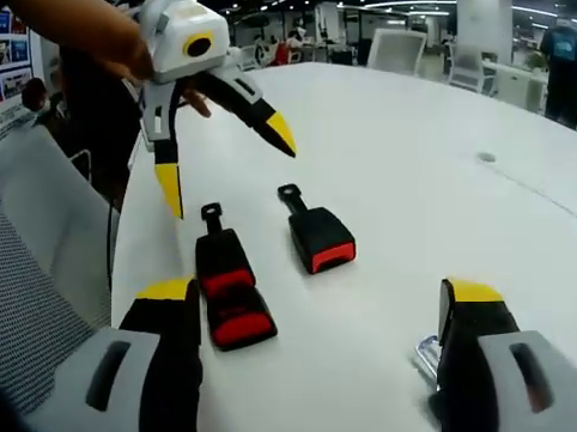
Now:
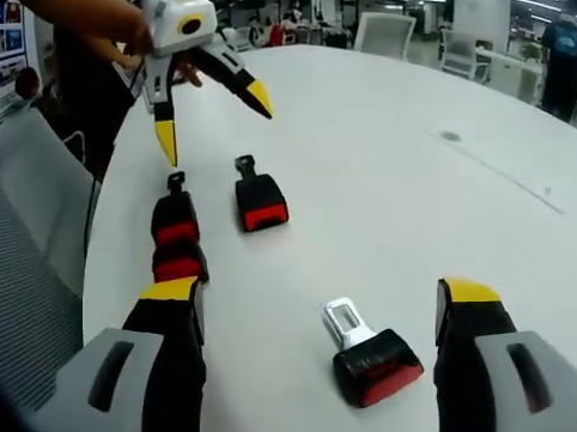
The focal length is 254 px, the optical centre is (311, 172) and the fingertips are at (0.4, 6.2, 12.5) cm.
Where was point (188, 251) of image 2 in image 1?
[248, 300]
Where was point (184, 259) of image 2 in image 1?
[247, 309]
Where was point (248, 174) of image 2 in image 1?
[297, 206]
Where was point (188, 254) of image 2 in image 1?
[248, 303]
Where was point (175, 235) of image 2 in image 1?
[228, 282]
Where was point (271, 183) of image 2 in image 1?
[330, 218]
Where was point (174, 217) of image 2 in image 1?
[222, 262]
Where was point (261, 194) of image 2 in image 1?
[322, 231]
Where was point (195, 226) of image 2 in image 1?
[250, 271]
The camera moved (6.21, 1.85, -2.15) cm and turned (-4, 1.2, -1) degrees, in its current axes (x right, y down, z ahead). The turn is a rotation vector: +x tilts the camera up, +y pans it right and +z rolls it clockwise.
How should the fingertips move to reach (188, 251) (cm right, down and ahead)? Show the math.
Same point in image 1: (248, 300)
Lens distortion: too large to triangulate
Depth by eye ~ 21.0 cm
Right of the camera ~ -11.6 cm
Down from the camera ~ 7.5 cm
From the fingertips = (right, down, depth) - fingertips = (-11.6, 7.5, 21.0) - (0.4, 6.2, 12.5) = (-12.0, 1.3, 8.5) cm
If I closed now, would that point be between the fingertips? no
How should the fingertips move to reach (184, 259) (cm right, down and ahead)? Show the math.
Same point in image 1: (247, 309)
Lens distortion: too large to triangulate
Depth by eye ~ 20.0 cm
Right of the camera ~ -11.5 cm
Down from the camera ~ 7.9 cm
From the fingertips = (right, down, depth) - fingertips = (-11.5, 7.9, 20.0) - (0.4, 6.2, 12.5) = (-11.9, 1.7, 7.5) cm
If I closed now, would that point be between the fingertips? no
